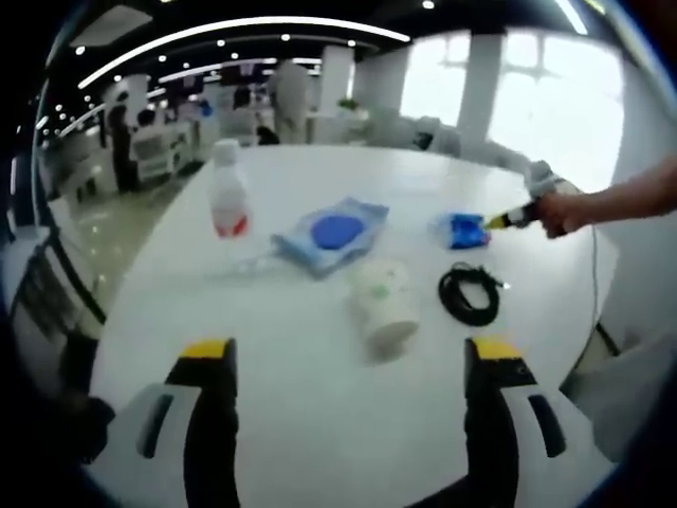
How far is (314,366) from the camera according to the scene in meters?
0.20

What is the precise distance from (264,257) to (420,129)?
113.76 inches

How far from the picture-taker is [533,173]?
31.0 cm

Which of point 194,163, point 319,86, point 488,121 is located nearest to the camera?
point 488,121

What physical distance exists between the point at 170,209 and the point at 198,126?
341.3cm

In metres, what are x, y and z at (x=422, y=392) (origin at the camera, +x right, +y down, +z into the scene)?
(0.076, 0.145, 0.185)

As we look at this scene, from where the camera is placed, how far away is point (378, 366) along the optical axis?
0.680 ft

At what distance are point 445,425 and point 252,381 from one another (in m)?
0.19

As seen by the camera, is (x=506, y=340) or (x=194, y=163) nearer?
(x=506, y=340)

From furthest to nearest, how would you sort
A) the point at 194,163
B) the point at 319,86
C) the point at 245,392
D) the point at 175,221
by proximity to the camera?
the point at 319,86, the point at 194,163, the point at 175,221, the point at 245,392

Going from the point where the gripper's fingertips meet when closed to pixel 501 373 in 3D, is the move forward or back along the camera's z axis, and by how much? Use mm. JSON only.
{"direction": "back", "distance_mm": 60}

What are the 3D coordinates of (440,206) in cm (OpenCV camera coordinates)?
(24.9, -11.2, 55.8)

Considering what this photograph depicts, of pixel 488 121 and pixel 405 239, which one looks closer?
pixel 405 239

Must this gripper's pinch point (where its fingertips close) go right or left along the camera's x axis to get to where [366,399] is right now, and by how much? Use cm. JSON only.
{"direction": "right", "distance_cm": 2.0}

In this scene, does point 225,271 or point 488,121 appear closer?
point 225,271

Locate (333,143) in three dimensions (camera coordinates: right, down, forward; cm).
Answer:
(-19.3, -147.8, 290.9)

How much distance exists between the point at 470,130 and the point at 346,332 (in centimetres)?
327.9

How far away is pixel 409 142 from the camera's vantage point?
2.20m

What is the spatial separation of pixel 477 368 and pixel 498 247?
46.6 cm

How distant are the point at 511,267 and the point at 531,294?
80 millimetres

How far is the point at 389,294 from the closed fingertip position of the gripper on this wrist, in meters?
0.10

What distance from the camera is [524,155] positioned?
71.02 inches

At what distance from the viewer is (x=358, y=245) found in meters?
0.36

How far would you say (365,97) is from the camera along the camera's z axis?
191.56 inches

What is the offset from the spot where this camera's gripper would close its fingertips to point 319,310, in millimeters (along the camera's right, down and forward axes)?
(-30, 23, 135)

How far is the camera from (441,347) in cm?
22.9

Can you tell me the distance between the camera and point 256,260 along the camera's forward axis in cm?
31.5
